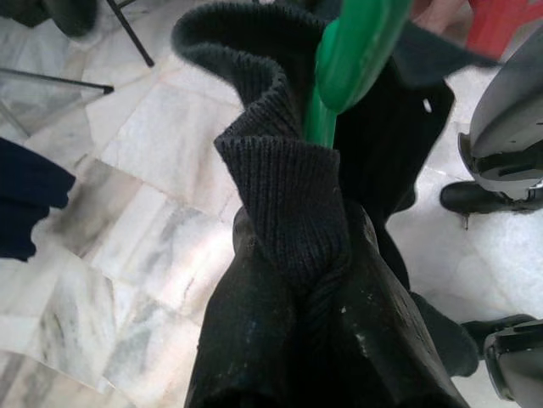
From the camera's point of view, is the spot at pixel x=72, y=250 more than 50 centimeters away? yes
Where along the depth axis is the spot at pixel x=88, y=198, counting from the camera, in centimetres? Reply in plain English. The spot at pixel x=88, y=198 sits about 105.1 centimeters away.
the depth at the spot at pixel x=141, y=359, in centimetres? Reply in plain English. 87.9 centimeters, roughly.
Work out which of the spot at pixel x=491, y=317 and the spot at pixel x=168, y=248 is closer to the camera. Reply in plain English. The spot at pixel x=491, y=317, I think.
The spot at pixel x=61, y=169 — depth, in centimetres? Reply in plain English. About 92.2 centimeters.
Need depth of the spot at pixel x=68, y=291 from the camera. Report lengths in centimetres. Reply in plain English. It's roughly 100.4 centimeters from the lens.
